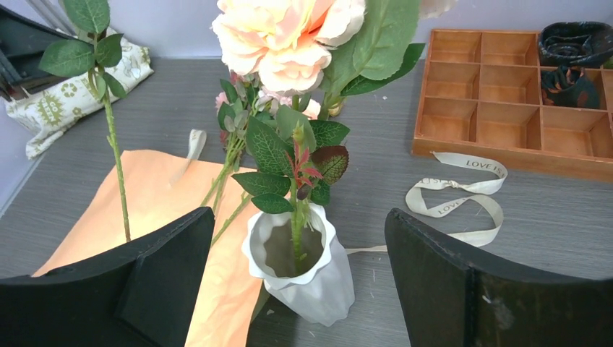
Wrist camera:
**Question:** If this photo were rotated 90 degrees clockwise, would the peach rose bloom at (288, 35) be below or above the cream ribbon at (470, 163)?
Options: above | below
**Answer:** above

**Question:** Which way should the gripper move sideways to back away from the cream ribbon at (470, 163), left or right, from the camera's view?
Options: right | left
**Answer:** left

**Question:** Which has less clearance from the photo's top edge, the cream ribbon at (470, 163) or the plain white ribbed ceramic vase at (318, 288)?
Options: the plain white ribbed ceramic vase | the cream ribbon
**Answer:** the cream ribbon

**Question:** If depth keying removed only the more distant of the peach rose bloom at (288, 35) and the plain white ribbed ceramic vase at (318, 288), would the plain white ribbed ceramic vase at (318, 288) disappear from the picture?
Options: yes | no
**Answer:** yes

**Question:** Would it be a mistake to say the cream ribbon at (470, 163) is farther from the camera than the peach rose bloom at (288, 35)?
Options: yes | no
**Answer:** no

